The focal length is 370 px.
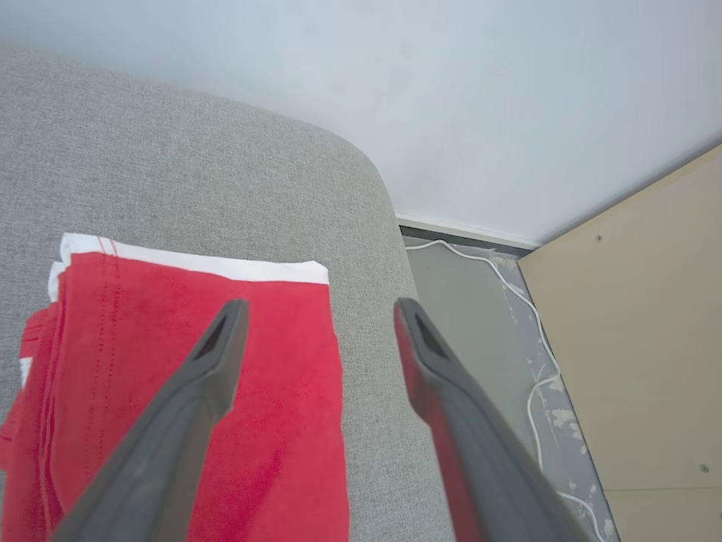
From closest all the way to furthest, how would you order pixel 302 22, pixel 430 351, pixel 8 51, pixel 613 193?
pixel 430 351
pixel 8 51
pixel 302 22
pixel 613 193

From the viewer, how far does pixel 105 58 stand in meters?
0.374

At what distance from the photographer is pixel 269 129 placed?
13.21 inches

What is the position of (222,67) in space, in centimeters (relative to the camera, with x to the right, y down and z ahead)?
(-16.0, -23.6, 41.2)

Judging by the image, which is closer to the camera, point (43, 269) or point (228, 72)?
point (43, 269)

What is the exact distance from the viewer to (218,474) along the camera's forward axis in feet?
0.528

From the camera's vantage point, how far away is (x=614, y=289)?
0.857 m

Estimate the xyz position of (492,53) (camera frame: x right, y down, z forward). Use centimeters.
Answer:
(16.4, -27.4, 47.6)

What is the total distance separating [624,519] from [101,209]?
108.9 cm

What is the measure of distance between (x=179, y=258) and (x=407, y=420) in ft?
0.627

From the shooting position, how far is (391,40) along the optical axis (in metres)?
0.429

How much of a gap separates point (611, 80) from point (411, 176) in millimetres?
318

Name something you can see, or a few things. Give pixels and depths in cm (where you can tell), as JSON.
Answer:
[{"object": "grey floor", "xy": [491, 362], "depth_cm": 83.6}, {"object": "pale wooden panel", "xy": [679, 301], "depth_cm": 76.1}, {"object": "white cable", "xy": [532, 391]}]

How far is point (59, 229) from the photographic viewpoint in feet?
0.618

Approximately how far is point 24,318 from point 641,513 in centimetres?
107.3

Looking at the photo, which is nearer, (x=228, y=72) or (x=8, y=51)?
(x=8, y=51)

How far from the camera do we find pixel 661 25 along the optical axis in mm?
489

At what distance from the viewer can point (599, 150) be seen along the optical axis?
27.73 inches
